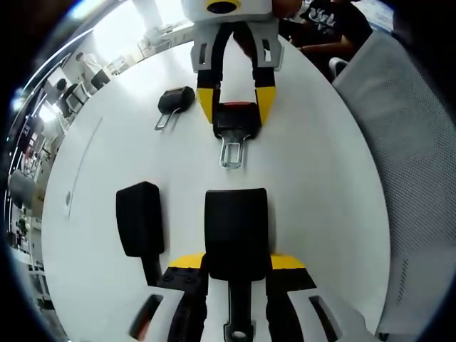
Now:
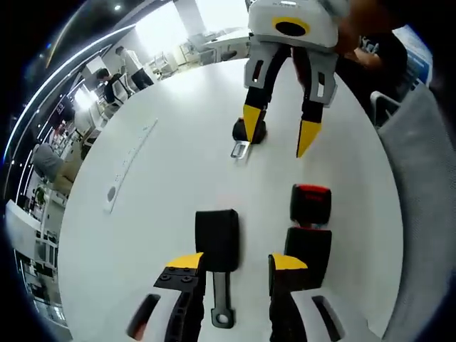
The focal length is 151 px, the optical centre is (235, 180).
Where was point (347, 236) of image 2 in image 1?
[296, 202]
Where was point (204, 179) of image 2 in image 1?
[132, 163]
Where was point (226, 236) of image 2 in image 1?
[141, 215]
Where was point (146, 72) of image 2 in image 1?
[105, 72]
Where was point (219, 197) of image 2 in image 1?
[143, 177]
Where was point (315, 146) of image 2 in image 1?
hidden
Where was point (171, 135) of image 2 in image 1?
[111, 128]
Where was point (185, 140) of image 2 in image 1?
[121, 129]
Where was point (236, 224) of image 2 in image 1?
[154, 202]
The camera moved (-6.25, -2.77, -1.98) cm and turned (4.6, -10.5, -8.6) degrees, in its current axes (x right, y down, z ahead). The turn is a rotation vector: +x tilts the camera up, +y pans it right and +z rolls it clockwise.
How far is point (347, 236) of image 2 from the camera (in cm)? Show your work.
Same point in image 1: (296, 202)
Lens distortion: too large to triangulate
Depth: about 14.4 cm
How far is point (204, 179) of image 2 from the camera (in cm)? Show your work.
Same point in image 1: (132, 163)
Lens distortion: too large to triangulate
Depth: about 22.8 cm
